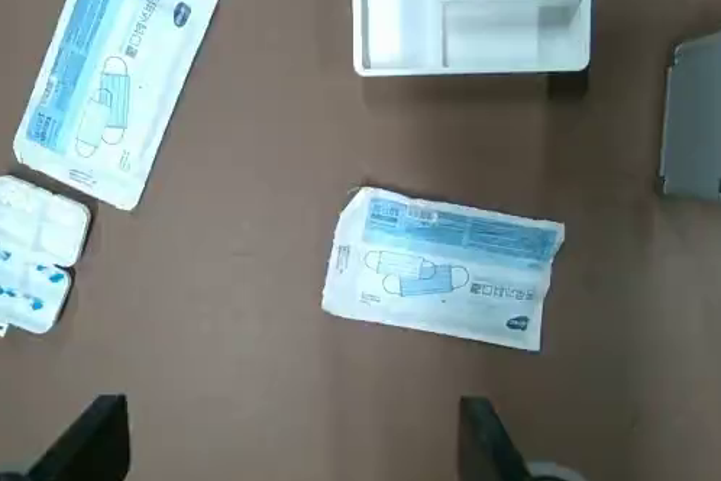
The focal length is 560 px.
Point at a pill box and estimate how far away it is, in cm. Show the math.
Pixel: (16, 280)
Edge pixels: (0, 335), (45, 190)
Apparent size = √((45 − 0)² + (335 − 190)²) = 152 px
Physical size ≈ 17.5 cm
Distance from the camera = focal length × physical size / apparent size = 560 × 17.5 / 152 = 64.5 cm
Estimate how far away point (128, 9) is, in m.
0.588
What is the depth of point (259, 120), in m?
0.606
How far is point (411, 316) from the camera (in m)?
0.619
